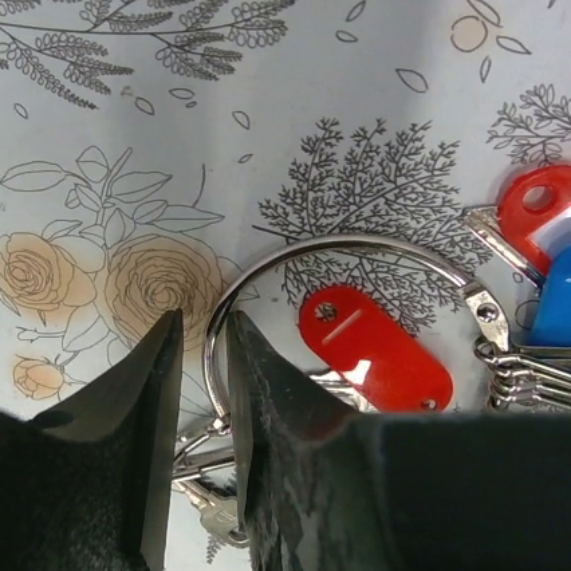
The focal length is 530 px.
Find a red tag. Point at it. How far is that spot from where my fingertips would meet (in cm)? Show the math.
Where the fingertips would meet: pixel (206, 323), depth ≈ 14.9 cm
Red tag: pixel (345, 326), depth ≈ 14.3 cm
Forward = object depth − fingertip depth = 14.3 − 14.9 = -0.6 cm
Right of the fingertips ≈ 3.8 cm
Down from the fingertips ≈ 0.0 cm
Total distance = √(forward² + right² + down²) = √((-0.6)² + 3.8² + 0.0²) = 3.8 cm
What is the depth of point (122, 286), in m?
0.15
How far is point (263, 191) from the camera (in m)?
0.14
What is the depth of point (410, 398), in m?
0.15
